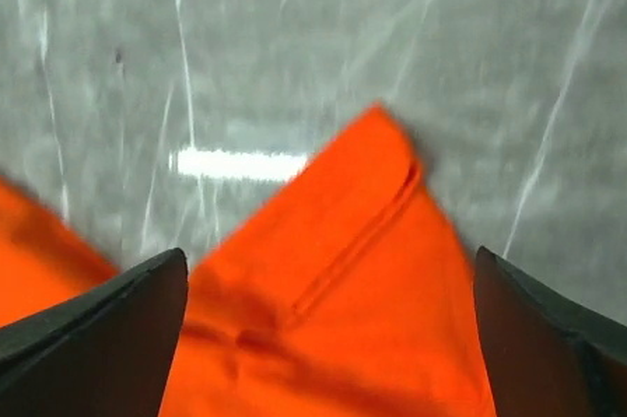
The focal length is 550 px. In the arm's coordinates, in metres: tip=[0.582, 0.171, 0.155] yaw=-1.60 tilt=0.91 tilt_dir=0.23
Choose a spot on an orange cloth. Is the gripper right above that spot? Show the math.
Orange cloth: pixel (328, 403)
Going straight down, the gripper lands at: (420, 231)
Error right in the picture ~ -0.046 m
Error up in the picture ~ -0.087 m
Picture right, in the arm's axes = (cos(yaw), sin(yaw)) = (cos(-1.60), sin(-1.60)) = (-0.029, -1.000)
Picture up, in the arm's axes = (-sin(yaw), cos(yaw)) = (1.000, -0.029)
Move = error right * picture right + error up * picture up = -0.046 * (-0.029, -1.000) + (-0.087) * (1.000, -0.029) = (-0.086, 0.049) m
New position = tip + move = (0.582, 0.171) + (-0.086, 0.049) = (0.496, 0.220) m
Distance to move = sqrt((-0.086)**2 + 0.049**2) = 0.099 m
Lined up (within 0.02 m)? 0.099 >= 0.02, so no
